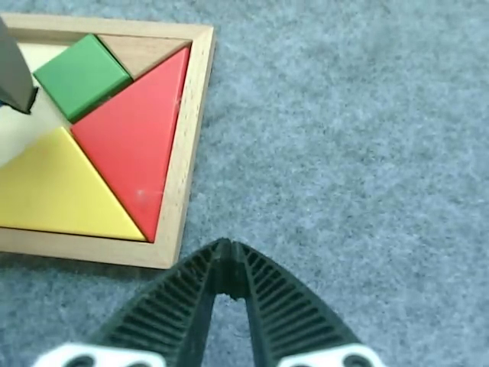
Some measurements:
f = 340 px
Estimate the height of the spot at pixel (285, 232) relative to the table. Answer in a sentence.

Relative to the table, the height of the spot at pixel (285, 232) is 0.000 metres.

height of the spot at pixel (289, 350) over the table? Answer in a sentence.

Measured up from the table, the spot at pixel (289, 350) is at 0.063 metres.

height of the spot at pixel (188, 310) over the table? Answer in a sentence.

Relative to the table, the height of the spot at pixel (188, 310) is 0.055 metres.

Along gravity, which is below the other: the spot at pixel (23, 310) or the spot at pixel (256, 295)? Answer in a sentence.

Of the spot at pixel (23, 310) and the spot at pixel (256, 295), the spot at pixel (23, 310) is lower.

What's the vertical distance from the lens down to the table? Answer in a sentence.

The camera is 0.150 metres above the table.

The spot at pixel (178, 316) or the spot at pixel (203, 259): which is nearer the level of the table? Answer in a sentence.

Of the spot at pixel (178, 316) and the spot at pixel (203, 259), the spot at pixel (203, 259) is lower.

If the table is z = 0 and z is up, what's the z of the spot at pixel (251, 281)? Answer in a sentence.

The spot at pixel (251, 281) is 0.044 metres above the table.

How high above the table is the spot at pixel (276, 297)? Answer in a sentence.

The spot at pixel (276, 297) is 0.049 metres above the table.

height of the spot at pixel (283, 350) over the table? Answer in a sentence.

Measured up from the table, the spot at pixel (283, 350) is at 0.063 metres.

